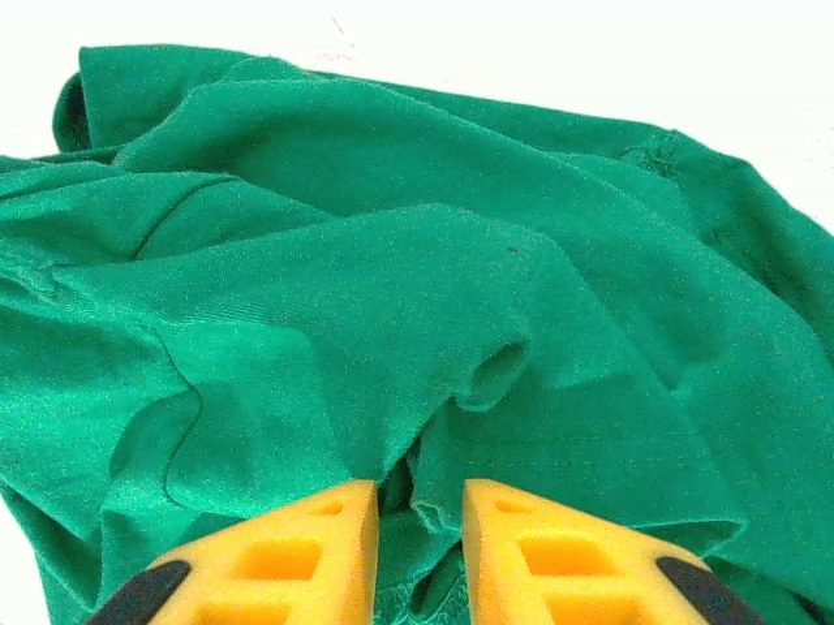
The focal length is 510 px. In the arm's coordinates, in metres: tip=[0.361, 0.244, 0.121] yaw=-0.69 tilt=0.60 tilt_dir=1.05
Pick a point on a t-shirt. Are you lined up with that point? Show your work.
T-shirt: pixel (391, 261)
Where the gripper would land if lowered straight down: (421, 501)
Gap right in the image ≈ -0.007 m
Gap up in the image ≈ 0.049 m
Image right, in the arm's axes = (cos(yaw), sin(yaw)) = (cos(-0.69), sin(-0.69)) = (0.771, -0.637)
Image up, in the arm's axes = (-sin(yaw), cos(yaw)) = (0.637, 0.771)
Move = gap right * image right + gap up * image up = -0.007 * (0.771, -0.637) + 0.049 * (0.637, 0.771) = (0.026, 0.042) m
Target = tip + move = (0.361, 0.244) + (0.026, 0.042) = (0.387, 0.286) m
Distance to move = sqrt(0.026^2 + 0.042^2) = 0.049 m
Lined up (within 0.02 m)? 0.049 >= 0.02, so no
